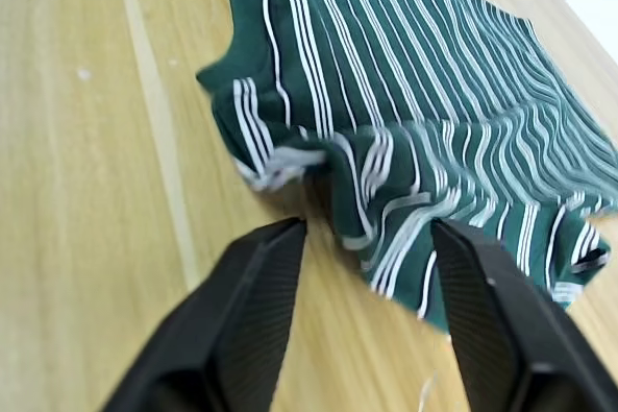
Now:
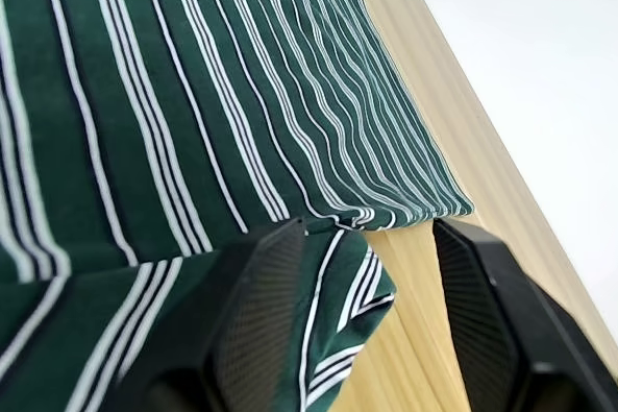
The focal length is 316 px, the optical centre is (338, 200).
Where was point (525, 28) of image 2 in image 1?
out of view
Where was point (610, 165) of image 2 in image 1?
out of view
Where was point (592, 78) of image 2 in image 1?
out of view
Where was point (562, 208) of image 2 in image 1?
out of view
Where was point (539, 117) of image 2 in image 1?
out of view
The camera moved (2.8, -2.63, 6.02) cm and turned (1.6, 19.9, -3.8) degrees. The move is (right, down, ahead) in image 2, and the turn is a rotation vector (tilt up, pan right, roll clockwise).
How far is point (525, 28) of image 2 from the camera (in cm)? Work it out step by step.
In image 1: out of view, so can't triangulate
Depth by eye ≈ 58.3 cm
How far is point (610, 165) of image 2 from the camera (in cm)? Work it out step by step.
In image 1: out of view, so can't triangulate
Depth by eye ≈ 53.6 cm
